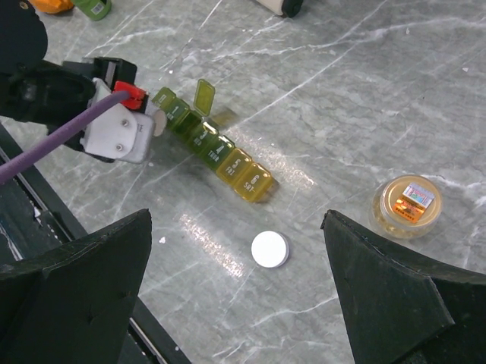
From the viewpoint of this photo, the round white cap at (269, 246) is 32.0 cm away.
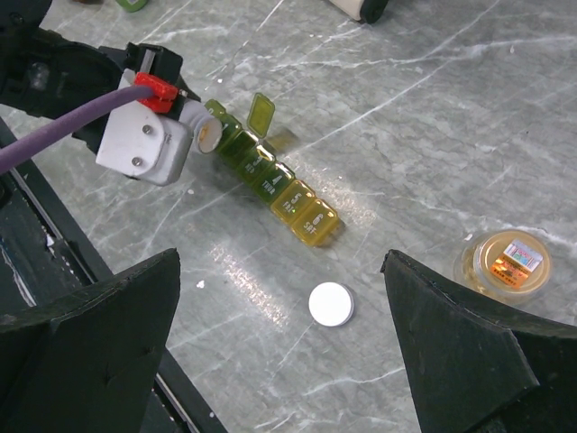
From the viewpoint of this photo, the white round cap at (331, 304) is 31.7 cm away.
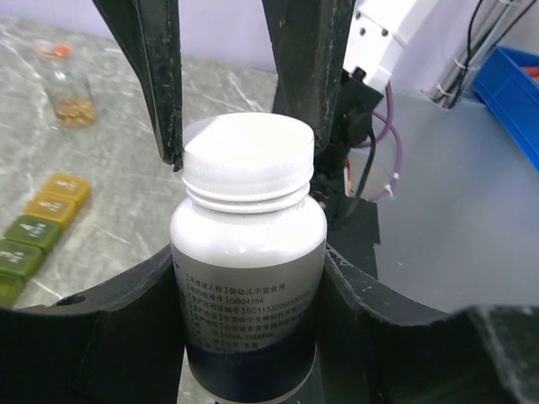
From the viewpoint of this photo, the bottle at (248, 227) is 8.7 cm away.
